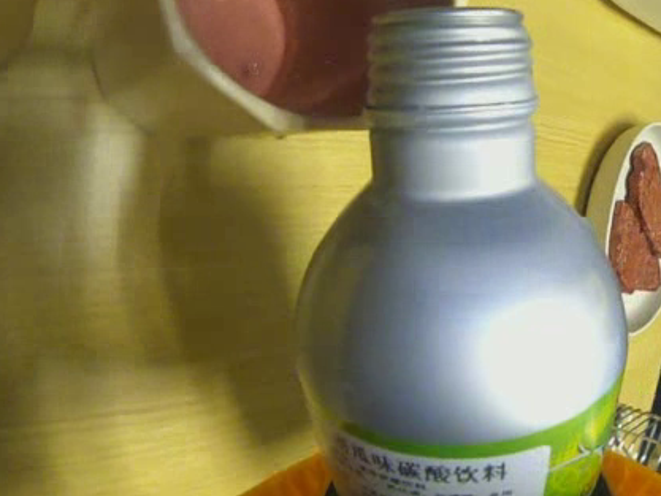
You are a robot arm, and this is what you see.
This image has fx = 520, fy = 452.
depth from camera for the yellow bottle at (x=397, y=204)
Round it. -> Not visible
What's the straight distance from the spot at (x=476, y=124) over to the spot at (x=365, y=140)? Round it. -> 19 centimeters
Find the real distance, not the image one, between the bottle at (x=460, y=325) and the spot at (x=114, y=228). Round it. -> 18 centimeters
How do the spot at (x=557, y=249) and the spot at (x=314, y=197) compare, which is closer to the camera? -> The spot at (x=557, y=249)
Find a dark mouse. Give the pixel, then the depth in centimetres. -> Not in this picture
